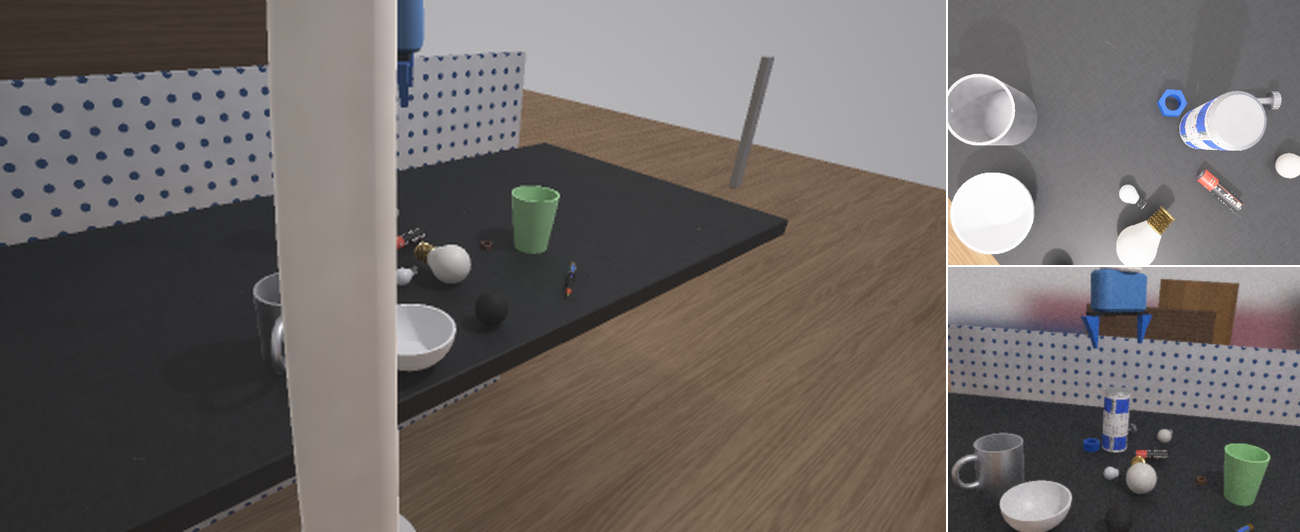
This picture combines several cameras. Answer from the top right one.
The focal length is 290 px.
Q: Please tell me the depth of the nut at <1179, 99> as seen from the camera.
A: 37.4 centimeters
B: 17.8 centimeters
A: A
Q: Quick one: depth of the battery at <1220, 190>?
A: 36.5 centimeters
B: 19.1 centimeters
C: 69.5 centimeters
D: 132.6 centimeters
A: A
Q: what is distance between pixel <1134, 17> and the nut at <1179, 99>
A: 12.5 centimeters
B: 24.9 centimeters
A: A
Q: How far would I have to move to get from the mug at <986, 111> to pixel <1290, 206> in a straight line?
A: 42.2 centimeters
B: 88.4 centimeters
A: A
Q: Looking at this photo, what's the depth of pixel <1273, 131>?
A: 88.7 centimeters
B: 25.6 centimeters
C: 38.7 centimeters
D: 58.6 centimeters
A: C
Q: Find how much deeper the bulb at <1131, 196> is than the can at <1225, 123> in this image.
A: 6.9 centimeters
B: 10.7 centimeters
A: B
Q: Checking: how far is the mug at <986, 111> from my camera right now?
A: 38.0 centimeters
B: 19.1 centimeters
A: A
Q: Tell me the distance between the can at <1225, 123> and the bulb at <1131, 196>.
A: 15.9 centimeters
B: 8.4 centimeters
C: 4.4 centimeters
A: A
